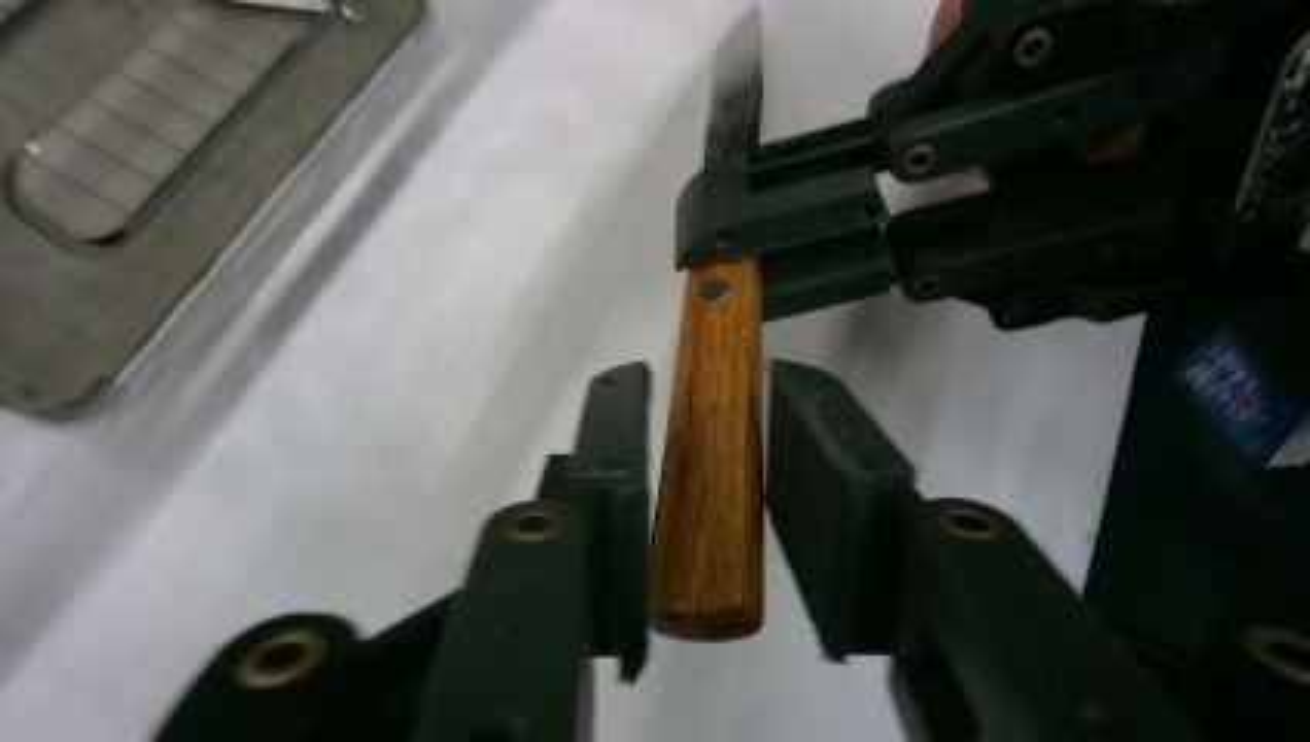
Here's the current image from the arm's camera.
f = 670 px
| grip width for the wooden handle at (705, 561) | 1.3 centimeters. |
| the wooden handle at (705, 561) depth value | 8.3 centimeters. |
